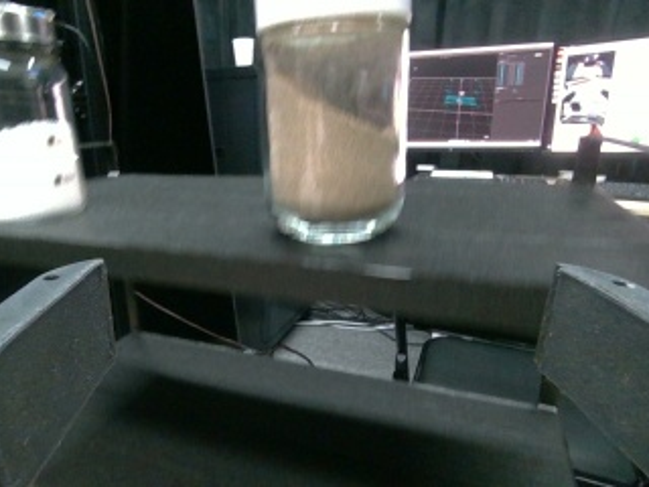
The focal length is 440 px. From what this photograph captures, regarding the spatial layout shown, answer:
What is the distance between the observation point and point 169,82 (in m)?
1.373

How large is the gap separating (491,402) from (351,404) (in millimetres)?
189

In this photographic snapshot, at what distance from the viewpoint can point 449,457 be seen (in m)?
0.519

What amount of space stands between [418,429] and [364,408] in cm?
7.4

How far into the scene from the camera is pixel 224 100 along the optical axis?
1.751m

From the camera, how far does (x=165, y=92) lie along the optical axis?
4.502ft

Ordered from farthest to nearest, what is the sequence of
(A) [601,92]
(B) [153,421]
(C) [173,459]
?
(A) [601,92]
(B) [153,421]
(C) [173,459]

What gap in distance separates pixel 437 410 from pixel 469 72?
5.244 feet

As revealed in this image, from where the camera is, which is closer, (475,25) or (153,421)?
(153,421)

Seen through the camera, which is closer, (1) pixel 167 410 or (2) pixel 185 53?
(1) pixel 167 410

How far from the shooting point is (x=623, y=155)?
5.624 feet

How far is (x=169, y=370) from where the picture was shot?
663 mm

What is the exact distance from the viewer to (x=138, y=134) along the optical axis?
1.344 meters

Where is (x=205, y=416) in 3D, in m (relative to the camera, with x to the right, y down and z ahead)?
(-0.157, 0.229, 0.568)

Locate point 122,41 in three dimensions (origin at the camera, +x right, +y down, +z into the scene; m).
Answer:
(-0.595, -0.596, 1.243)

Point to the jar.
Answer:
(335, 122)

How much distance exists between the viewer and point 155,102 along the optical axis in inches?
53.30

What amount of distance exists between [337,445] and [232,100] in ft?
4.960
